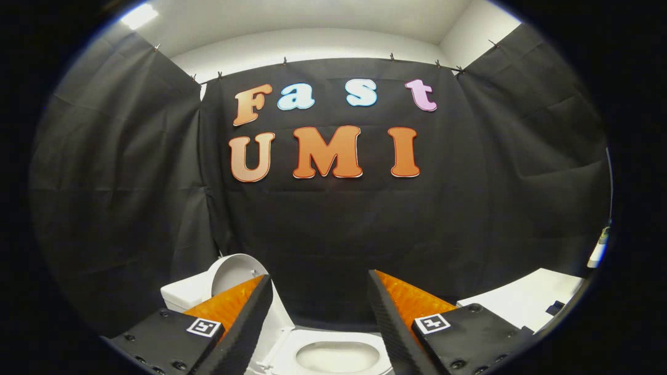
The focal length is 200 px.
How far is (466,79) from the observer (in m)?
1.08

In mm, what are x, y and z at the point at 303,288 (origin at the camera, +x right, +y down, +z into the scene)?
(-176, 715, 1097)

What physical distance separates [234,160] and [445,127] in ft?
4.57

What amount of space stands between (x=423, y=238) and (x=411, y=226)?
113 mm

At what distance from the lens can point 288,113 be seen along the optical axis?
1.20m

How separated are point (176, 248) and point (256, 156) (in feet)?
2.70

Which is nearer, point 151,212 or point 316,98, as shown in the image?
point 151,212

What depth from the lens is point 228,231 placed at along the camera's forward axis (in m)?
1.18

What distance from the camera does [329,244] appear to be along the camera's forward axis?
1.09 meters

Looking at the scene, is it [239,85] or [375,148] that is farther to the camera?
[239,85]

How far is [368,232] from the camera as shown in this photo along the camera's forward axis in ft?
3.55

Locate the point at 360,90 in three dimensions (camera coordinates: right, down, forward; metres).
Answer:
(0.187, -0.730, 1.185)

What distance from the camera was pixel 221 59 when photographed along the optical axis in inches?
56.05

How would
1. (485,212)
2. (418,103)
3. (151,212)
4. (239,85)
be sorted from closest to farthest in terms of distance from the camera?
(151,212)
(485,212)
(418,103)
(239,85)

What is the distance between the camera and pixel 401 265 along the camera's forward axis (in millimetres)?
1051

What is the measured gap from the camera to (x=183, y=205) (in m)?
1.00

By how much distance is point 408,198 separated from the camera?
3.560 ft

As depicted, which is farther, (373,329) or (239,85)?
(239,85)

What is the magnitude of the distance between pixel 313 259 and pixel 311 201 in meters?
0.39

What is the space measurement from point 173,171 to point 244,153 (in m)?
0.50

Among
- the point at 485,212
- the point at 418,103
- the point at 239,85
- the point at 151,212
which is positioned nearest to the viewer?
the point at 151,212

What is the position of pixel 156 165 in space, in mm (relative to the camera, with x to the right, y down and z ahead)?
(-1038, -166, 846)

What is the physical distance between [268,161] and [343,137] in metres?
0.48
